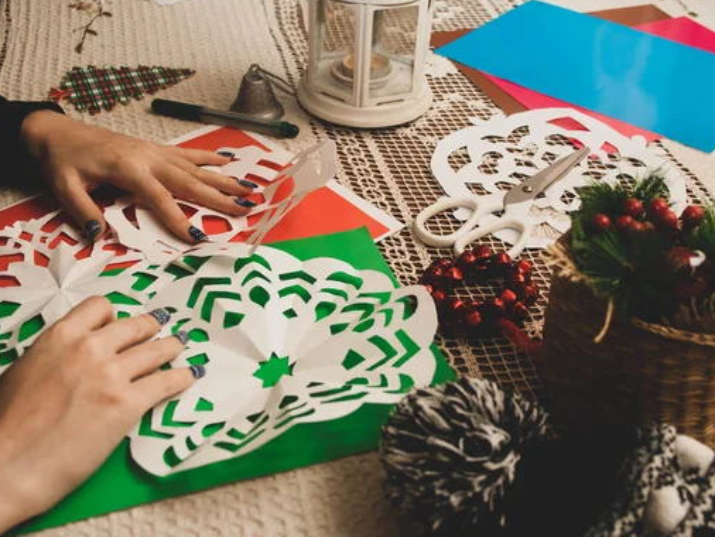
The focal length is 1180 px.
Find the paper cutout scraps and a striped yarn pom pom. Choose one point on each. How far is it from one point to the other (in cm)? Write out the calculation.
Paper cutout scraps: pixel (280, 352), depth ~ 72.5 cm
Striped yarn pom pom: pixel (457, 454), depth ~ 59.9 cm
Offset across the image ~ 10.6 cm
Depth offset = 72.5 - 59.9 = 12.6 cm
Straight-line distance = sqrt(offset across the image**2 + depth offset**2) = sqrt(10.6**2 + 12.6**2) = 16.5 cm
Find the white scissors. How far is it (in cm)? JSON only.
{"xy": [496, 204], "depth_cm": 86.8}
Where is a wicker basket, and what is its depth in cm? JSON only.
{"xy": [647, 359], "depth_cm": 64.1}
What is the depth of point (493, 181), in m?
0.90
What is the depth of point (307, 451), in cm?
68.1
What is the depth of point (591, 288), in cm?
64.0
